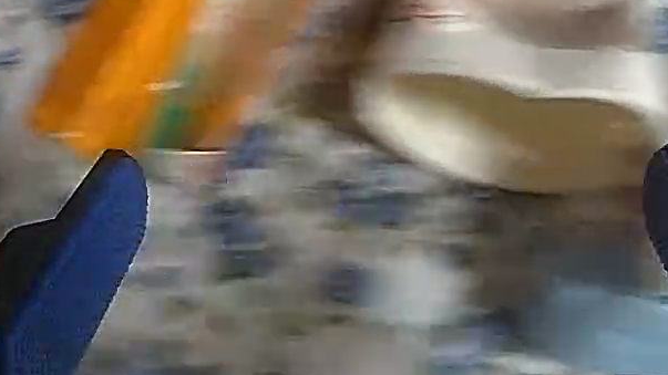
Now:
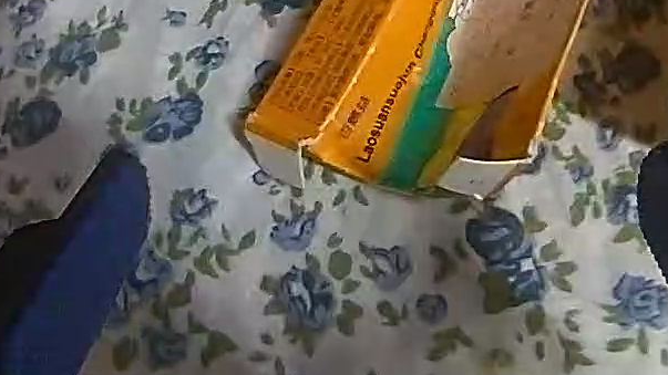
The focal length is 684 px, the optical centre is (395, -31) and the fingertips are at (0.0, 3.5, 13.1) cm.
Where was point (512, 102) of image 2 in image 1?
[232, 106]
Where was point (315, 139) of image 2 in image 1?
[73, 133]
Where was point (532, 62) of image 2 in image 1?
[254, 72]
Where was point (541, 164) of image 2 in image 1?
[263, 159]
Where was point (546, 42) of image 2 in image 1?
[271, 55]
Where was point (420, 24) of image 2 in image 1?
[173, 38]
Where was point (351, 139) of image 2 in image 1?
[105, 134]
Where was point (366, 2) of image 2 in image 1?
[124, 19]
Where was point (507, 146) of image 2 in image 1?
[212, 141]
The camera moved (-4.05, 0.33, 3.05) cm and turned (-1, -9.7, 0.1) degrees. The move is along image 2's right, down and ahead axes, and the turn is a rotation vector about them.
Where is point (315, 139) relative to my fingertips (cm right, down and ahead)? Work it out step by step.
Same point in image 1: (73, 133)
Lens distortion: too large to triangulate
Estimated depth ≈ 15.1 cm
Right of the camera ≈ -1.8 cm
Down from the camera ≈ 3.9 cm
From the fingertips = (right, down, depth) - fingertips = (-1.8, 3.9, 15.1) - (0.0, 3.5, 13.1) = (-1.8, 0.4, 2.0) cm
Between the fingers? no
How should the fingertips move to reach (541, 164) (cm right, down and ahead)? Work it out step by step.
Same point in image 1: (263, 159)
Lens distortion: small
With the camera's turn undone = (263, 159) rotated by (1, 9.7, -0.1) degrees = (381, 143)
Parallax in x = 381 - 541 = -160 px
Pixels from centre = 381 - 395 = -14 px
Depth = (focal length × move right - pixels from centre × move ahead) / parallax = (684 × (-4.05) - (-14) × 3.05) / (-160) = (-2770.2 - (-42.7)) / (-160) = -2727.5 / (-160) = 17.0 cm
Right of the camera ≈ 3.8 cm
Down from the camera ≈ 5.1 cm
From the fingertips = (right, down, depth) - fingertips = (3.8, 5.1, 17.0) - (0.0, 3.5, 13.1) = (3.8, 1.6, 3.9) cm
Between the fingers? no
